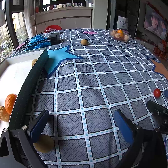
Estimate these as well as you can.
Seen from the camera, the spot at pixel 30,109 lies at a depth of 0.110 meters.
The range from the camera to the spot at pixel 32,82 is 0.135 meters.
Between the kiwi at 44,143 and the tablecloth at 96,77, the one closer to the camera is the kiwi.
